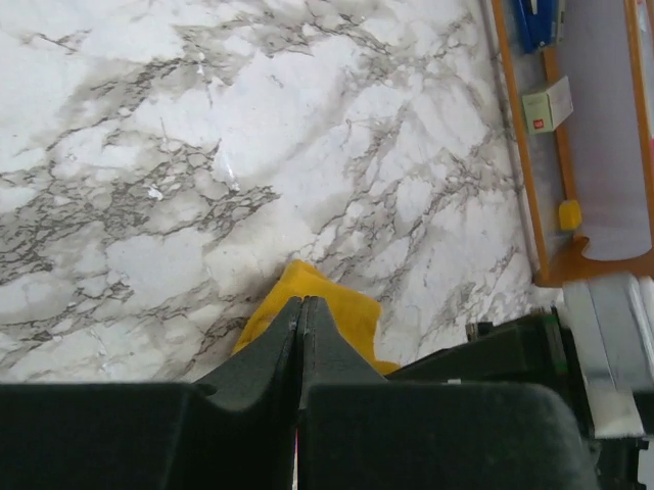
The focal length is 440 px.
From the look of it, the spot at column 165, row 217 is 10 inches from the camera.
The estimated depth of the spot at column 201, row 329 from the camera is 11 inches.
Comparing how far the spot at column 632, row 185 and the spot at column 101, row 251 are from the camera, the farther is the spot at column 632, row 185.
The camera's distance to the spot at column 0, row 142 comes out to 8 inches.
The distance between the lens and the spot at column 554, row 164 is 28 inches.
